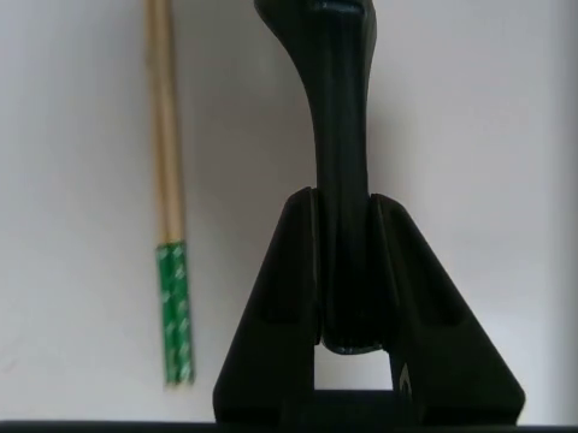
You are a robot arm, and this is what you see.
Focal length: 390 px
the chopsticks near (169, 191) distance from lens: 20.2 cm
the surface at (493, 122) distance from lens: 20.1 cm
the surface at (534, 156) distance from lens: 19.9 cm
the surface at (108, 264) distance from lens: 20.5 cm
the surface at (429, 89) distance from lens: 20.2 cm
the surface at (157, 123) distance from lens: 20.4 cm
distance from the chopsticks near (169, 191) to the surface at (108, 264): 4.8 cm
